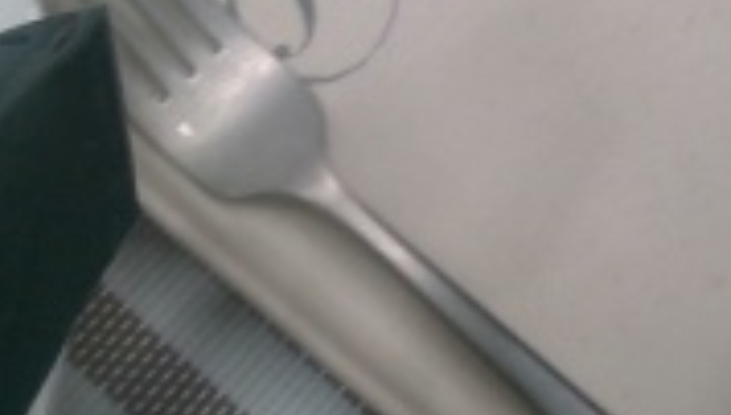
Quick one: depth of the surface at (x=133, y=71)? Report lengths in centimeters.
15.0 cm
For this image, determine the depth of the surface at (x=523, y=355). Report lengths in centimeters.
14.0 cm
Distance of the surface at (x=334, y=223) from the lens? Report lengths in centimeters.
14.5 cm
